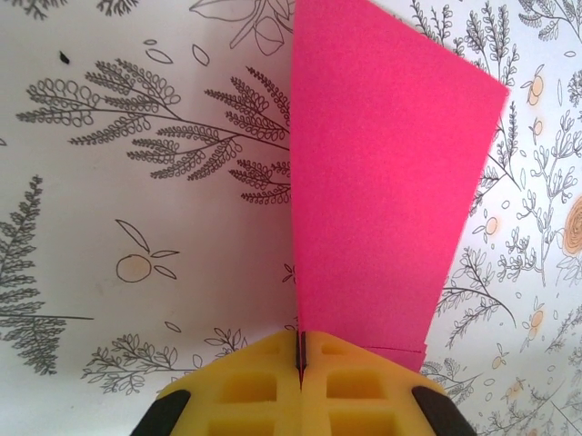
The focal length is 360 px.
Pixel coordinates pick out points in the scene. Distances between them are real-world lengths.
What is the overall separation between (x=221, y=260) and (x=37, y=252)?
0.148ft

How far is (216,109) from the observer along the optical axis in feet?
0.31

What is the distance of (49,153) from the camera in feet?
0.26

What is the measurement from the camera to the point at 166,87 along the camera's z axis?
0.09 metres

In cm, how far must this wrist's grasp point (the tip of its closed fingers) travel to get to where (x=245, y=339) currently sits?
2.9

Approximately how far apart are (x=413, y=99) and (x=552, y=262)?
0.527 ft

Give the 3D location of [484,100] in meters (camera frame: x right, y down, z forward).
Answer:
(0.080, -0.050, 0.147)

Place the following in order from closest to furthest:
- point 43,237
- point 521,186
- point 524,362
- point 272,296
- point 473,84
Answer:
point 43,237 < point 272,296 < point 473,84 < point 521,186 < point 524,362

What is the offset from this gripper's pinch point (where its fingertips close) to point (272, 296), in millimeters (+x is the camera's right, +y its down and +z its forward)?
(-9, -9, 24)

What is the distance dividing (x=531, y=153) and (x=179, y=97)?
0.567 feet

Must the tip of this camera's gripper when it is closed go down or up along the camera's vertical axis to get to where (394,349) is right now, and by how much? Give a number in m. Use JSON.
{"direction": "down", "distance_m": 0.022}

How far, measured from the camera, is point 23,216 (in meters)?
0.08

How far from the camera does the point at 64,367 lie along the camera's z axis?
0.09 metres

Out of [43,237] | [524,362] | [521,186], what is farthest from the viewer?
[524,362]

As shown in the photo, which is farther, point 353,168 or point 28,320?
point 353,168

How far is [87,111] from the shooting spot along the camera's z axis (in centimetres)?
8.1

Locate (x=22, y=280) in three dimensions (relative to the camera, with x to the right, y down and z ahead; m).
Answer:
(-0.063, 0.014, 0.081)

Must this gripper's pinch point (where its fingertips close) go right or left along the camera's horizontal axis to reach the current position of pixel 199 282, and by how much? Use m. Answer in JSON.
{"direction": "left", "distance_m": 0.029}

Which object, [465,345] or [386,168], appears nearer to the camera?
[386,168]

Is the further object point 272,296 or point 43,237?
point 272,296

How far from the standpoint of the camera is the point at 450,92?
0.443 feet

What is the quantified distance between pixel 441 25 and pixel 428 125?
0.119 ft

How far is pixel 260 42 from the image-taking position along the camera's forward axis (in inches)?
3.84

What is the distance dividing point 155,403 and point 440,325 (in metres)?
0.14

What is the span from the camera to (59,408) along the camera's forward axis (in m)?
0.09

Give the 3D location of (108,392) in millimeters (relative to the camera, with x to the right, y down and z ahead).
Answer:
(-51, 48, 97)

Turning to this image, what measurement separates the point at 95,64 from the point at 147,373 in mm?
83
